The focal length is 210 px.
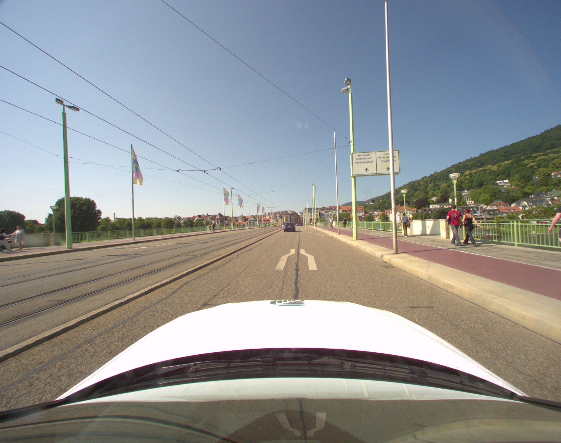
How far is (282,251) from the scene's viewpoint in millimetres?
11148

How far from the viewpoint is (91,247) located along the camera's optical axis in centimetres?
1664

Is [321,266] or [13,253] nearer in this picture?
[321,266]

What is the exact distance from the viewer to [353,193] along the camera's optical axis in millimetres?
14257

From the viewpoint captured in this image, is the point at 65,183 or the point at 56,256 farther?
the point at 65,183

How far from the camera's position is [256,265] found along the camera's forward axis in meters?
7.55

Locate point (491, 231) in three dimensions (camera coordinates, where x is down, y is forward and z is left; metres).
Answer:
(0.51, 9.27, -9.14)

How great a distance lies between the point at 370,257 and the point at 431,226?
29.9ft

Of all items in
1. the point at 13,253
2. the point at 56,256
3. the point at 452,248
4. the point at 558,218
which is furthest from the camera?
the point at 13,253

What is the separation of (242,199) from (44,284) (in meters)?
55.7

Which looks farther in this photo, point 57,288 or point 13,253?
point 13,253

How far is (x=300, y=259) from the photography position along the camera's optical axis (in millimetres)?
8462

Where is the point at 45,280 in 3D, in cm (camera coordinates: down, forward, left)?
(165, 582, 662)

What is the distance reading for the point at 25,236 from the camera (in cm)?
1586

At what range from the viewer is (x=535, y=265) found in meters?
5.26

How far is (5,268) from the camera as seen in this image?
888 centimetres

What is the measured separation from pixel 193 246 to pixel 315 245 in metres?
7.84

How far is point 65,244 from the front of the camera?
18.9 meters

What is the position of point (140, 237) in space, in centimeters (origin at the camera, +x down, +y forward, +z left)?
(226, 2787, 1910)

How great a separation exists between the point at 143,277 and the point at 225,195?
43897 millimetres

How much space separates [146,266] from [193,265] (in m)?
1.75

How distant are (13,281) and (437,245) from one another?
1512cm

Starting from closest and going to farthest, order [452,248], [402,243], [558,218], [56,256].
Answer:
1. [558,218]
2. [452,248]
3. [402,243]
4. [56,256]
